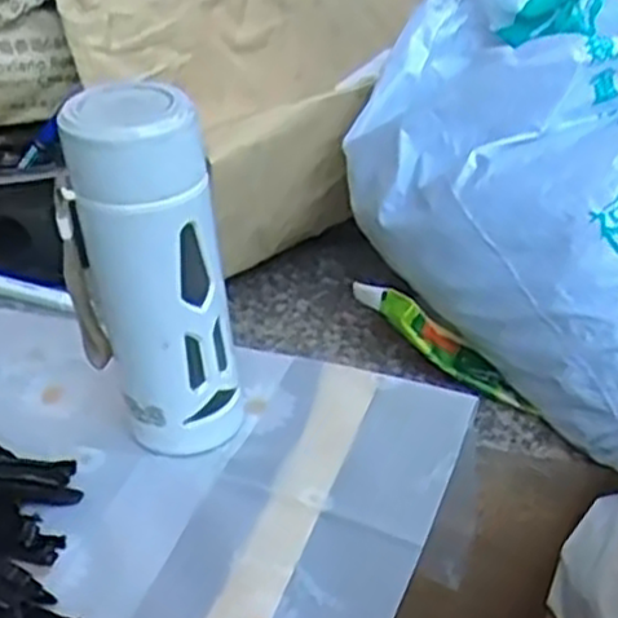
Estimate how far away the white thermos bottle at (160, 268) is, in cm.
52.2
